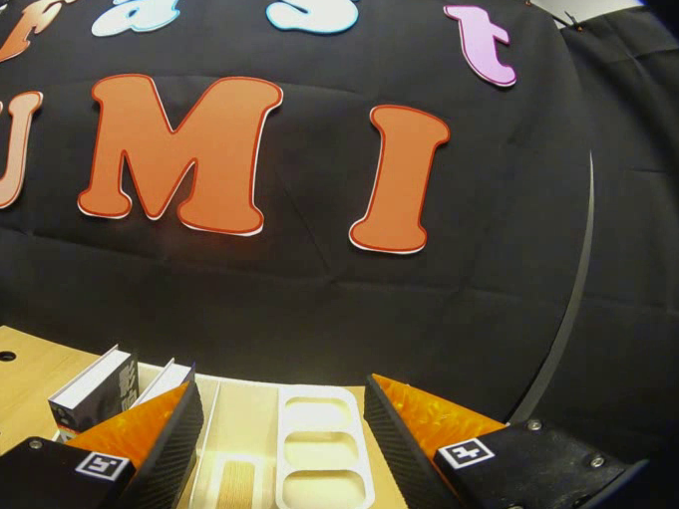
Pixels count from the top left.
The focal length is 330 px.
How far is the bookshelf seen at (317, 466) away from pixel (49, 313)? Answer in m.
0.673 m
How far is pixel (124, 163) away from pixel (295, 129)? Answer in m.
0.310 m
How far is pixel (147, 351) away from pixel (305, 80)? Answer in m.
0.696 m
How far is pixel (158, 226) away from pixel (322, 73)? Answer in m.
0.430 m
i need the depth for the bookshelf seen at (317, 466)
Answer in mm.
266 mm
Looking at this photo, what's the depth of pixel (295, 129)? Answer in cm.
49.5 cm
